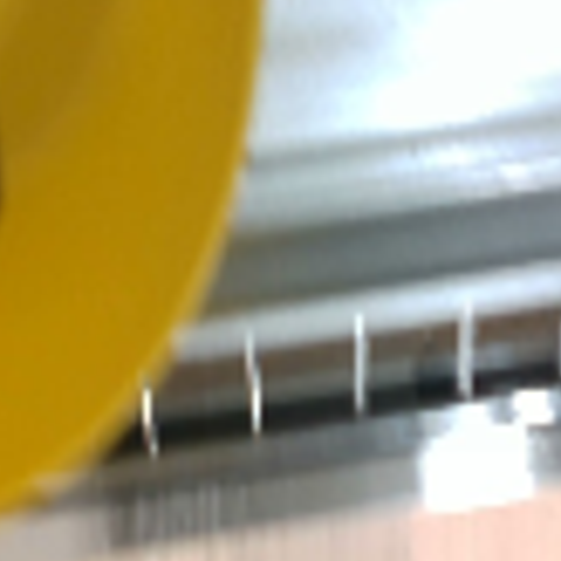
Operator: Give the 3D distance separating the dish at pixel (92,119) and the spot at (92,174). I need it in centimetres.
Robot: Approximately 0.7 centimetres
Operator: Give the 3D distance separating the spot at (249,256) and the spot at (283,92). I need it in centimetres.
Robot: Approximately 2.4 centimetres
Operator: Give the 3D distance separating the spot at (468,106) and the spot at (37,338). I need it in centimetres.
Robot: Approximately 7.6 centimetres
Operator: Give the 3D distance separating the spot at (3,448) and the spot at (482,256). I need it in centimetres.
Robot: Approximately 8.4 centimetres
